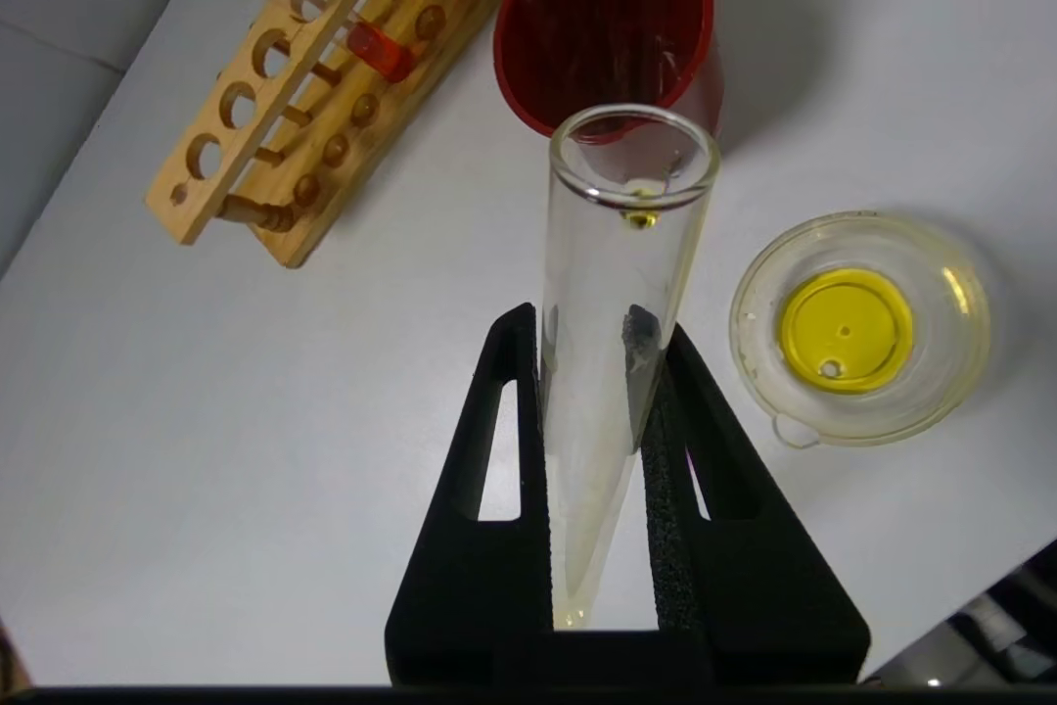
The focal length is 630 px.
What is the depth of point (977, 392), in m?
0.25
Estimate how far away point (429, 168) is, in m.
0.35
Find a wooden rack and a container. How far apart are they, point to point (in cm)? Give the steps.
Wooden rack: pixel (243, 147), depth ≈ 29.1 cm
Container: pixel (952, 295), depth ≈ 25.4 cm
Offset across the image ≈ 31.2 cm
Depth offset = 29.1 - 25.4 = 3.7 cm
Straight-line distance = sqrt(offset across the image^2 + depth offset^2) = sqrt(31.2^2 + 3.7^2) = 31.4 cm
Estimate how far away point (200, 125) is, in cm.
29.9
